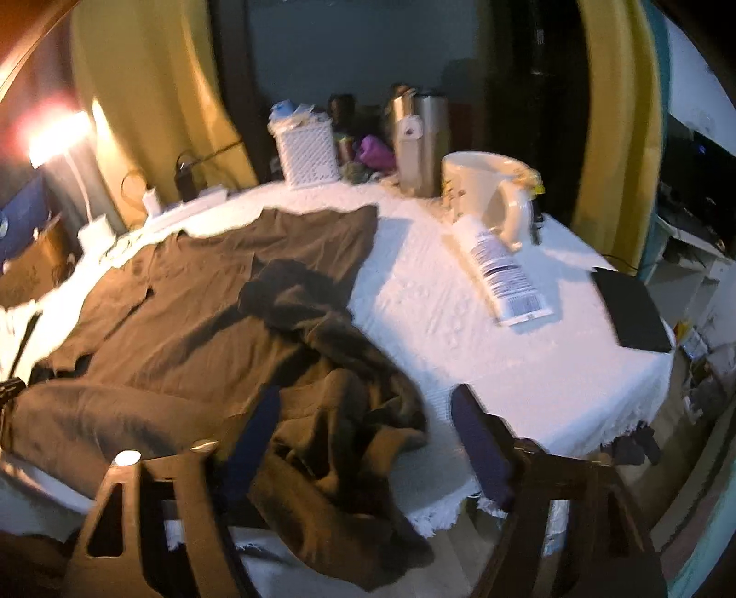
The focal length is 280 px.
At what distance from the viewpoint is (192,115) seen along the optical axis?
372 millimetres

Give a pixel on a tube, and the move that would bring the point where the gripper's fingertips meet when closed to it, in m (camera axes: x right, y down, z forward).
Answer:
[501, 276], offset (0.105, -0.067, 0.076)

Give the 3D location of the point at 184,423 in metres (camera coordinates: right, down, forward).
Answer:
(-0.112, 0.067, 0.140)

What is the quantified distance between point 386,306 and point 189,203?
1.595 feet

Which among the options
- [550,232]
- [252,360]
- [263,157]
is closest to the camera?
[252,360]

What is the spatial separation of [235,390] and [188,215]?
45.9cm

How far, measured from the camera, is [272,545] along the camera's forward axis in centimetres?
10.8

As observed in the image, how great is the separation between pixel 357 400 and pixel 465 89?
2.964 feet

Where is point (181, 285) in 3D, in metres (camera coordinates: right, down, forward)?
(-0.211, -0.034, 0.273)

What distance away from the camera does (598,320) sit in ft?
0.602

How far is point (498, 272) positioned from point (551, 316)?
0.188 feet

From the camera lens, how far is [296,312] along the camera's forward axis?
180mm

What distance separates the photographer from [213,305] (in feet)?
0.796

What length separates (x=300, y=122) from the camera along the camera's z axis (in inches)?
14.94

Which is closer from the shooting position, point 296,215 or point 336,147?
point 296,215

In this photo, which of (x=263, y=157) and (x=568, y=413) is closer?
(x=568, y=413)

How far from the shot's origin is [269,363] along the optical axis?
188 mm

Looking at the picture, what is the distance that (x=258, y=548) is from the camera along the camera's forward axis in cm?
10.6

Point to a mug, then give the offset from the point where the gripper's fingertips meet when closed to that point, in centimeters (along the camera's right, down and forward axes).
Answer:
(482, 193), offset (11.2, -15.4, 11.3)
